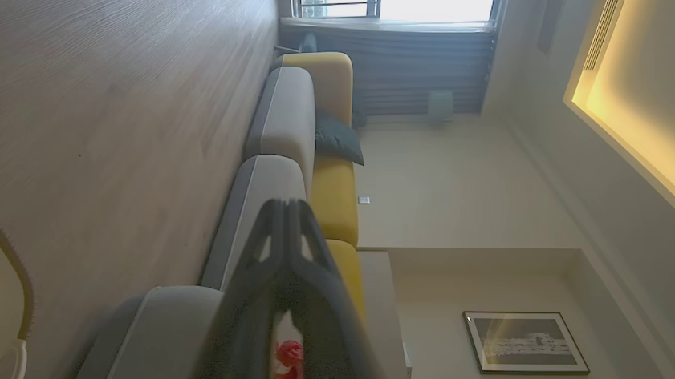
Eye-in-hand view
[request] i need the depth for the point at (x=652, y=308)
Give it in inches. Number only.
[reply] 106.0
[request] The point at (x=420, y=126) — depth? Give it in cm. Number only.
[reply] 418.4
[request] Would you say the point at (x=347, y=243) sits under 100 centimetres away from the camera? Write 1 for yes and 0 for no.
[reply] 0
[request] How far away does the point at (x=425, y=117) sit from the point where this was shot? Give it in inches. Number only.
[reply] 169.6
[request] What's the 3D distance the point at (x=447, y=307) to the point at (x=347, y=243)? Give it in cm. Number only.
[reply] 102.6
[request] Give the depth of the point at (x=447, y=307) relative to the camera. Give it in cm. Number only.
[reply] 291.7
